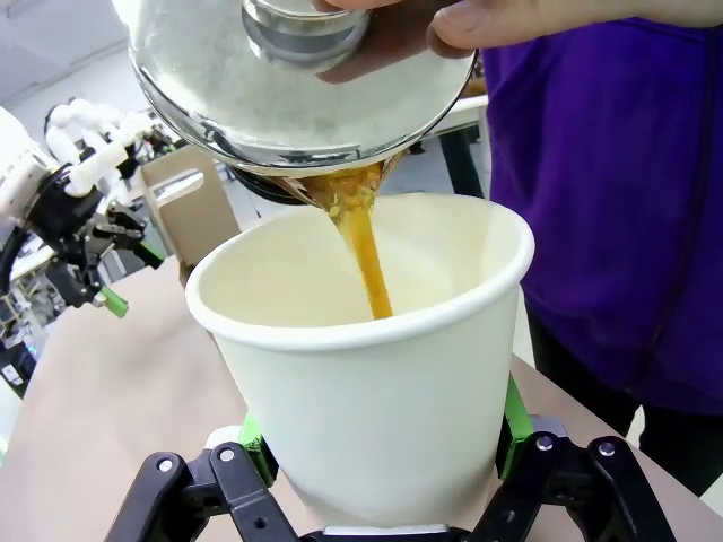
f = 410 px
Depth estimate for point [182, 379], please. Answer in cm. Close to 42.6 centimeters.
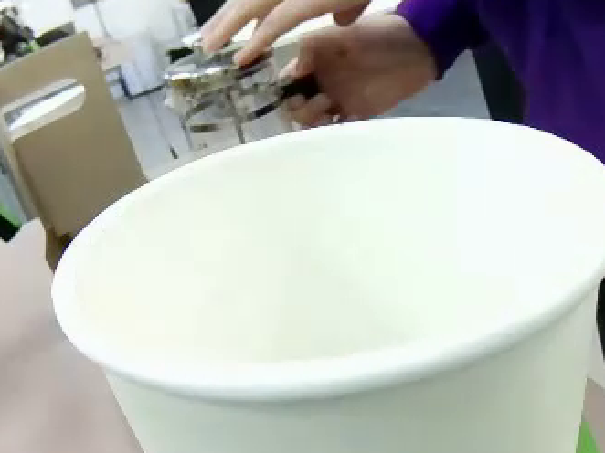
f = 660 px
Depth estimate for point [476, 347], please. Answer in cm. Close to 6.5 centimeters.
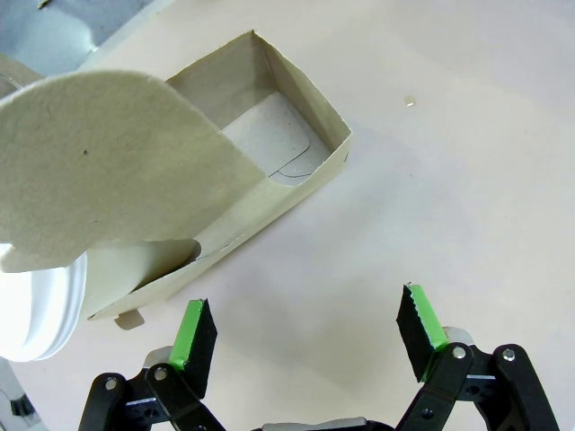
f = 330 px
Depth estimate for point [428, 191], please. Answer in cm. Close to 23.0 centimeters.
